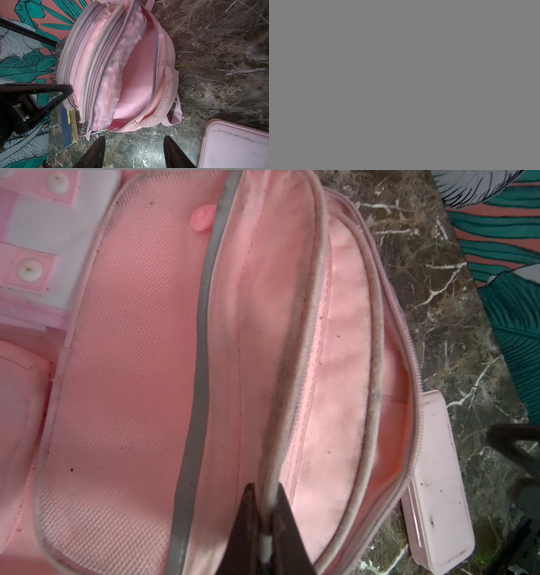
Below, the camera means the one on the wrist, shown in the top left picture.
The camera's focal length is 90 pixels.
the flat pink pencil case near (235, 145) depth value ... 14 cm
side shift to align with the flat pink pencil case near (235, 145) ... 15 cm to the right
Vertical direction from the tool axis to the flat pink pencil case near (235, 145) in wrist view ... down
